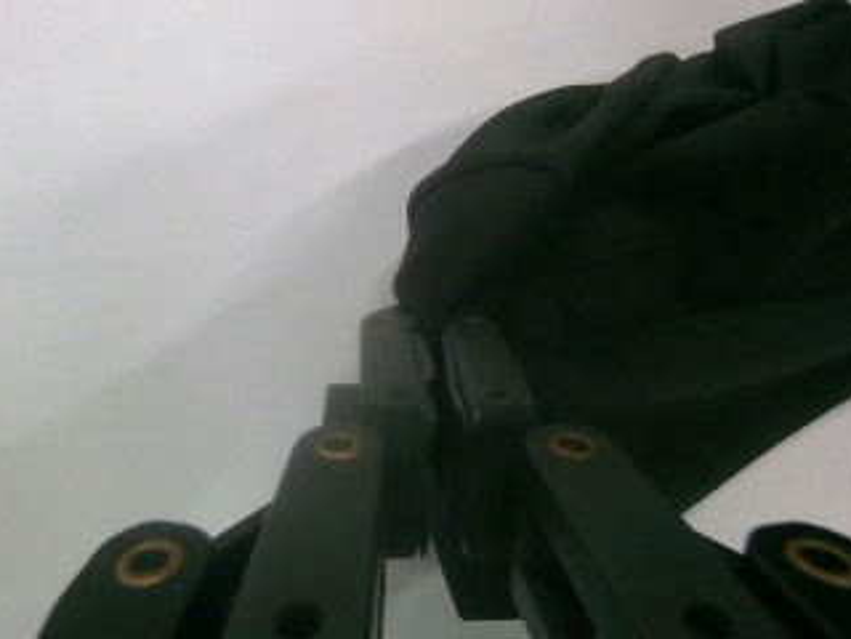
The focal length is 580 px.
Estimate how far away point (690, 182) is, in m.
0.17
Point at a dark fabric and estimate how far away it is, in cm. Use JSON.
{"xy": [674, 219], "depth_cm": 16.9}
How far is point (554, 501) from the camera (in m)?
0.06
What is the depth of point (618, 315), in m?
0.17
